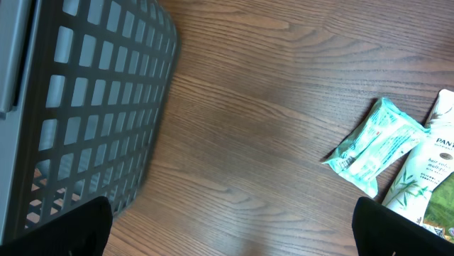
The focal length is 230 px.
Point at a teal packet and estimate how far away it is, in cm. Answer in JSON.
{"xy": [390, 134], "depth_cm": 30.4}
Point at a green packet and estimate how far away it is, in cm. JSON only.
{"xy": [438, 215], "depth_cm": 30.4}
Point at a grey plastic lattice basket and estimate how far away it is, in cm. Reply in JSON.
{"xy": [98, 46], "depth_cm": 20.0}
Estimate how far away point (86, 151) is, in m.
0.238
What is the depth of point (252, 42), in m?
0.363
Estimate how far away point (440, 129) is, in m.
0.295
